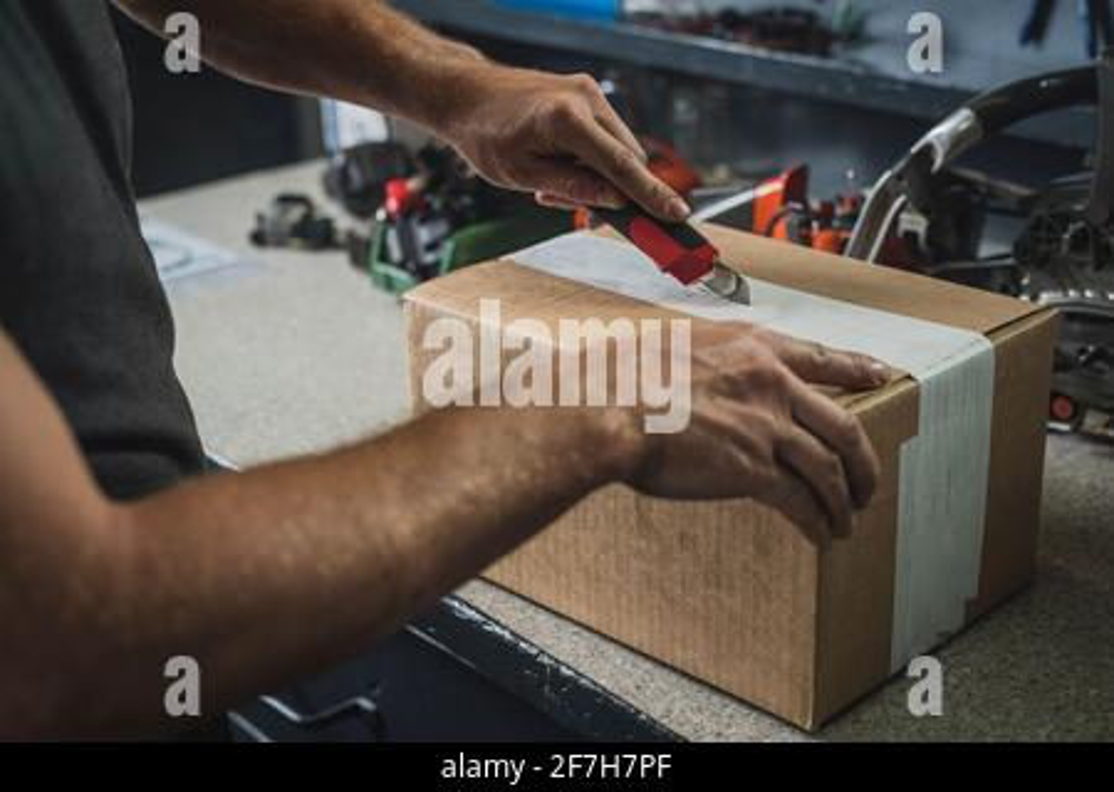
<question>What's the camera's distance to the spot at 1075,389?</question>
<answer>Close to 1.74 m.</answer>
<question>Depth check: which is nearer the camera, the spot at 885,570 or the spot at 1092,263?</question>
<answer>The spot at 885,570 is the nearer one.</answer>
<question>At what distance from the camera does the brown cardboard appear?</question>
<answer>Roughly 1.45 m from the viewpoint.</answer>
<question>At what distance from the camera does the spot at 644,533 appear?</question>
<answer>That's 1.51 m.</answer>
